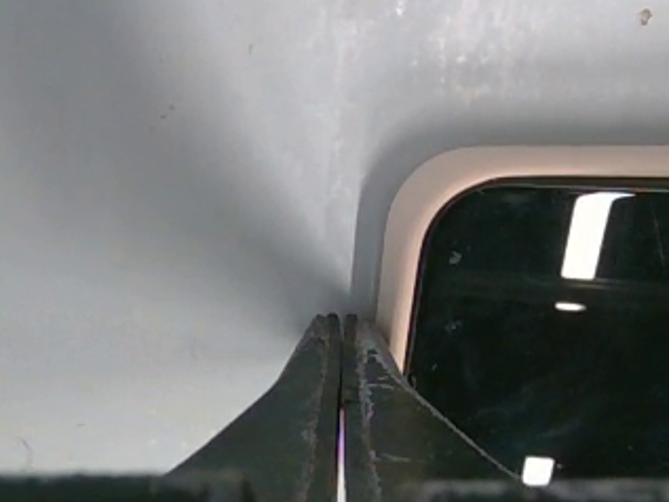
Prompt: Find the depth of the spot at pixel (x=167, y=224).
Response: around 13.5 cm

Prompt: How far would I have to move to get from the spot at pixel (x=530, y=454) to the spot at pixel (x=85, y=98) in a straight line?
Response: around 9.9 cm

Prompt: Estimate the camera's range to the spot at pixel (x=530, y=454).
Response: around 15.2 cm

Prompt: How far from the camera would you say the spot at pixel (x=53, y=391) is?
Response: around 14.6 cm

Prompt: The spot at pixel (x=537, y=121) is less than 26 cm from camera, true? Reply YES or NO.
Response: YES

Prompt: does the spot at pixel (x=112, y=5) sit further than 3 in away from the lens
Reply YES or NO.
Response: YES

